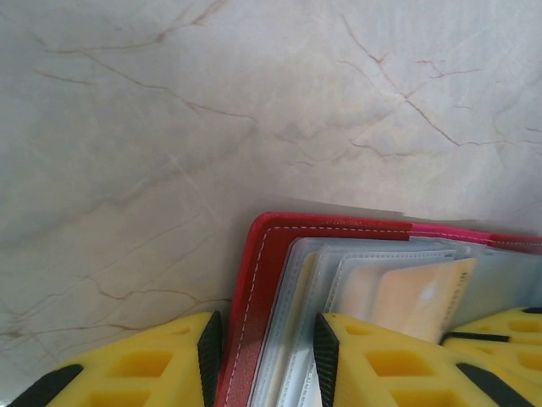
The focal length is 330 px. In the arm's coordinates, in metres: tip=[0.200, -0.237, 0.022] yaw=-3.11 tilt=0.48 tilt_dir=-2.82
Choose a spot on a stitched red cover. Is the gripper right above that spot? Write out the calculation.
Stitched red cover: at (272, 233)
Where the gripper would land: (269, 330)
Gap right in the picture: about 0.002 m
Gap up in the picture: about 0.029 m
Picture right, in the arm's axes = (cos(yaw), sin(yaw)) = (cos(-3.11), sin(-3.11)) = (-1.000, -0.032)
Picture up, in the arm's axes = (-sin(yaw), cos(yaw)) = (0.032, -1.000)
Move = gap right * picture right + gap up * picture up = 0.002 * (-1.000, -0.032) + 0.029 * (0.032, -1.000) = (-0.001, -0.029) m
New position = tip + move = (0.200, -0.237) + (-0.001, -0.029) = (0.199, -0.266) m
Distance to move = sqrt((-0.001)^2 + (-0.029)^2) = 0.029 m
Lined up (within 0.02 m)? 0.029 >= 0.02, so no
